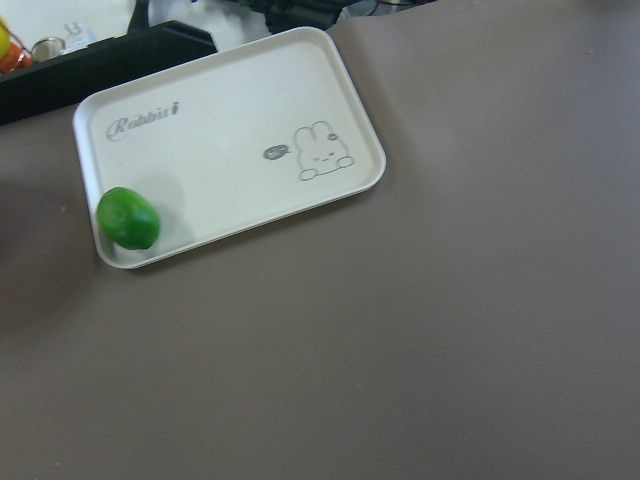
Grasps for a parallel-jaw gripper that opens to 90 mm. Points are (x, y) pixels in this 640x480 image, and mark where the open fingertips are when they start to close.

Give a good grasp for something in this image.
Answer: [[107, 248], [161, 201]]

